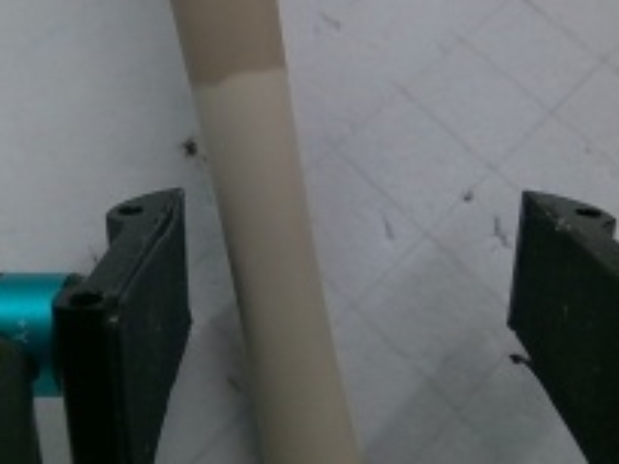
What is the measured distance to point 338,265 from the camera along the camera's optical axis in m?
0.117

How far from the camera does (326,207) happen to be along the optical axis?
0.121 metres

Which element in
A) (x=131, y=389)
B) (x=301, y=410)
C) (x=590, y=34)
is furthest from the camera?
(x=590, y=34)

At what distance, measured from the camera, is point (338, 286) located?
0.379 ft

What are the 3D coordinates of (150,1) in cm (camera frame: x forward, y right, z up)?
(13.6, -3.4, 4.9)

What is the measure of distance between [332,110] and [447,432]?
0.206 ft

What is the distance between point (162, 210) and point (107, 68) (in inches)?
2.23

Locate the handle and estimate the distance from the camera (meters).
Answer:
[244,150], 0.093 meters

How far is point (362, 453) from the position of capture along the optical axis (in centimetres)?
10.5

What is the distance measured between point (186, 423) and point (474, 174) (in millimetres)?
70

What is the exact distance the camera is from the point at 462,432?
10.8cm

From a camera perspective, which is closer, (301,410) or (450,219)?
(301,410)

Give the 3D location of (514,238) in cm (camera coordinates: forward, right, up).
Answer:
(12.3, 3.8, -0.1)

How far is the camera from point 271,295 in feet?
0.300

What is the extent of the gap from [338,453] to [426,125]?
0.065m

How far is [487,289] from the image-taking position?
4.65 inches

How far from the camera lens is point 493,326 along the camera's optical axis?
0.379 feet

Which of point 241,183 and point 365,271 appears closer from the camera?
point 241,183
